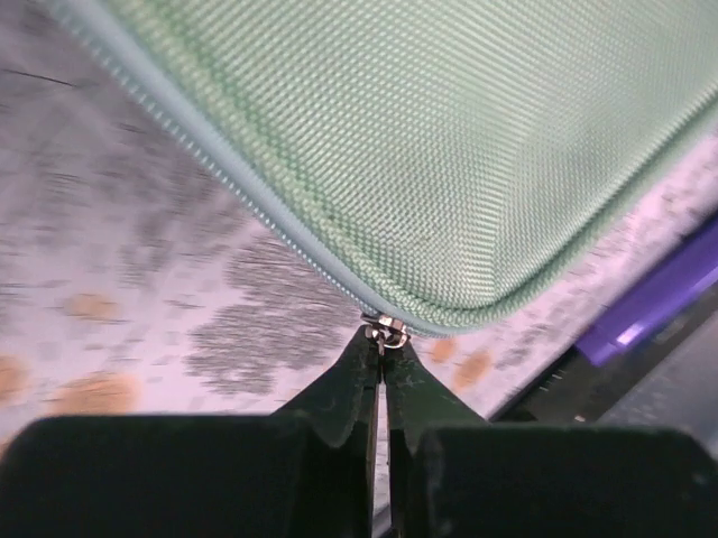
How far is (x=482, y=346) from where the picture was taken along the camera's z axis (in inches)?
12.45

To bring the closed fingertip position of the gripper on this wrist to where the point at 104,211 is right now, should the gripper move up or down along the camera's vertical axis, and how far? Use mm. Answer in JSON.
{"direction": "up", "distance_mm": 41}

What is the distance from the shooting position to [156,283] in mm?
201

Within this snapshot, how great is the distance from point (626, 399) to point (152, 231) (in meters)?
0.456

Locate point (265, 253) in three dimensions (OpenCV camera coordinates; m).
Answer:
(-0.041, -0.007, 0.215)

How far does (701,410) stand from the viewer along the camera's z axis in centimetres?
57.5

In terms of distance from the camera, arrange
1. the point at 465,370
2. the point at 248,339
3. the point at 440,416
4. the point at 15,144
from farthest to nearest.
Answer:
the point at 465,370 → the point at 248,339 → the point at 15,144 → the point at 440,416

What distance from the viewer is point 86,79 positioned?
0.517ft

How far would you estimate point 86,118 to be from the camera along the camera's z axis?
163 mm

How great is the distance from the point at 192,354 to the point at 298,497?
0.202m

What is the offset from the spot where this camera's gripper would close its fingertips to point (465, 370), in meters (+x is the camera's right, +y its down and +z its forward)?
(0.065, 0.048, 0.171)

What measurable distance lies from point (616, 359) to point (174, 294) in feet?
1.200

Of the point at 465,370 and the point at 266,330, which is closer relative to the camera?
the point at 266,330

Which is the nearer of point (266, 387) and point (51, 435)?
point (51, 435)

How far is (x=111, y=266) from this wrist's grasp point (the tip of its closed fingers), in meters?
0.112

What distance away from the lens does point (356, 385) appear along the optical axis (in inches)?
3.70

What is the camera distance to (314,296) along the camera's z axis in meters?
0.238

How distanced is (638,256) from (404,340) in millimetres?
296

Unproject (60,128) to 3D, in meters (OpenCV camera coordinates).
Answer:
(-0.096, -0.045, 0.161)

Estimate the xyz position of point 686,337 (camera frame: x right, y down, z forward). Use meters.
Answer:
(0.317, 0.067, 0.445)

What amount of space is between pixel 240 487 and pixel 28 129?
0.169 metres

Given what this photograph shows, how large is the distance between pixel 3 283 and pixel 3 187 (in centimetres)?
3.6

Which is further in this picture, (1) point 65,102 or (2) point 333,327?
(2) point 333,327

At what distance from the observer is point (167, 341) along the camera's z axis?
216mm

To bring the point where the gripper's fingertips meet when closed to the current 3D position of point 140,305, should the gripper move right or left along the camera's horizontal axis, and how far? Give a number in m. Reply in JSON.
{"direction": "left", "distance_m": 0.096}

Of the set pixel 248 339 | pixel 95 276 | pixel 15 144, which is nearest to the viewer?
pixel 15 144

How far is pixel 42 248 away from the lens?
6.95 inches
